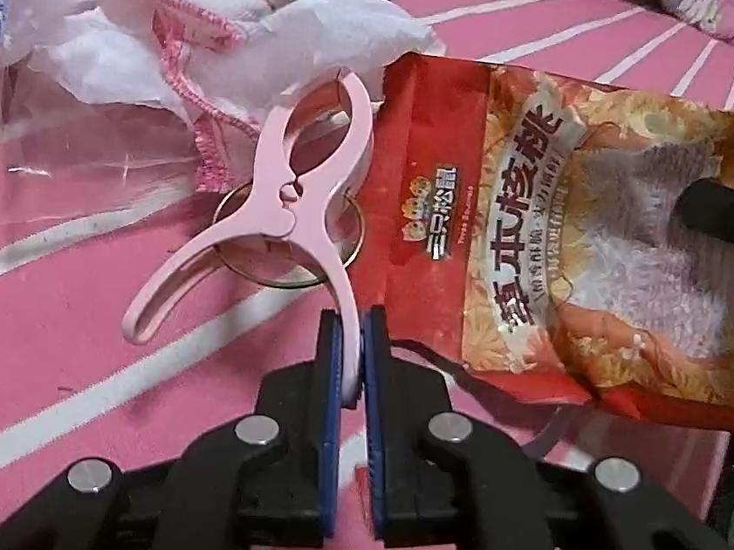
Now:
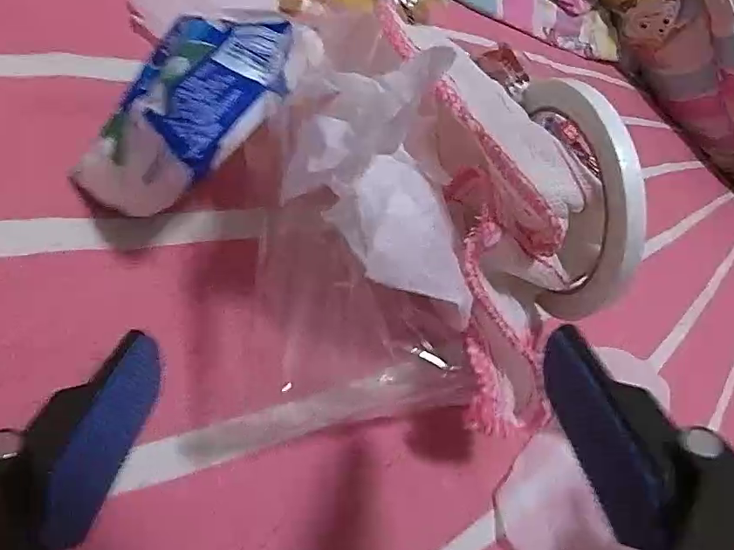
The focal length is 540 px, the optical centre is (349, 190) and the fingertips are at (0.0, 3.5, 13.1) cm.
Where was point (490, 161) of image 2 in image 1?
[158, 2]
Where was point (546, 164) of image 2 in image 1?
out of view
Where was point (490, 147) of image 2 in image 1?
out of view
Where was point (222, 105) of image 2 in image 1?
out of view
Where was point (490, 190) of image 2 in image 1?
[171, 22]
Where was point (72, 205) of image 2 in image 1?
out of view
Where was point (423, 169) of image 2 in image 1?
[125, 29]
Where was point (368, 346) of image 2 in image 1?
[150, 169]
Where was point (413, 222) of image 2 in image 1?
[117, 61]
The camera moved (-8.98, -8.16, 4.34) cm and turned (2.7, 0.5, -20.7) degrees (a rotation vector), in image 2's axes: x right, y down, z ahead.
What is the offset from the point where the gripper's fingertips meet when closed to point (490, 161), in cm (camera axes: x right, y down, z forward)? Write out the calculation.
Same point in image 1: (158, 2)
Lens distortion: large, but it has little effect on this depth
Without the rotation = (158, 2) rotated by (-2.7, -0.5, 20.7) degrees = (229, -26)
Parallax in x = 229 − 490 = -261 px
Pixels from centre = 229 − 349 = -120 px
Depth = (focal length × move right − pixels from centre × move ahead) / parallax = (540 × (-8.98) − (-120) × 4.34) / (-261) = (-4849.2 − (-520.8)) / (-261) = -4328.4 / (-261) = 16.6 cm
Right of the camera = (x − centre x) × depth / focal length = (490 − 349) × 16.6 / 540 = 4.3 cm
Down from the camera = (y − centre y) × depth / focal length = (161 − 190) × 16.6 / 540 = -0.9 cm
Offset = (right, down, depth) − fingertips = (4.3, -0.9, 16.6) − (0.0, 3.5, 13.1) = (4.3, -4.4, 3.5) cm
Would closing now pinch that exact spot? no
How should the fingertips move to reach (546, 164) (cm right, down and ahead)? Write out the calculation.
Same point in image 1: out of view, so can't triangulate
Depth ≈ 17.1 cm
Right of the camera ≈ 6.6 cm
Down from the camera ≈ -0.9 cm
Offset = (right, down, depth) − fingertips = (6.6, -0.9, 17.1) − (0.0, 3.5, 13.1) = (6.6, -4.4, 4.0) cm
Would closing now pinch that exact spot? no
